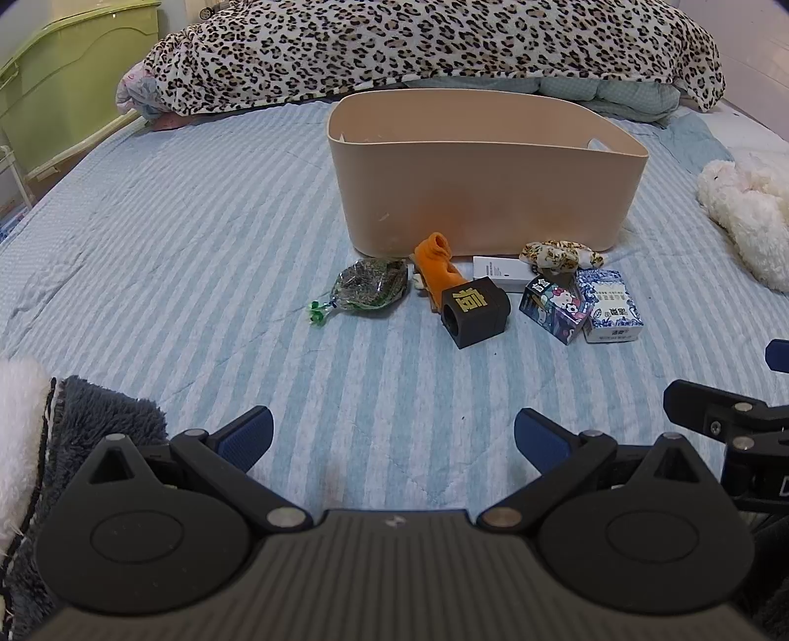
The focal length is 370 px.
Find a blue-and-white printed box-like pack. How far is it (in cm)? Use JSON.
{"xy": [615, 321], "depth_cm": 24.3}
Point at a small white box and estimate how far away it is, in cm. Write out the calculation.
Position in the image: (511, 274)
Edges: (473, 272), (534, 277)
Size in the image = √((534 − 473)² + (277 − 272)²) = 61 px
Actual size ≈ 5.0 cm
Depth = focal length × actual size ÷ size in the image = 370 × 5.0 ÷ 61 = 30.3 cm
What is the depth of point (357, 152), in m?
0.24
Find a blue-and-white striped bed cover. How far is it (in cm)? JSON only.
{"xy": [165, 274], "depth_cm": 33.2}
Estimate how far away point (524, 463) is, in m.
0.20
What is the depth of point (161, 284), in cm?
32.3
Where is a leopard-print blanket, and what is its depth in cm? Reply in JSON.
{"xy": [261, 52], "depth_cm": 60.8}
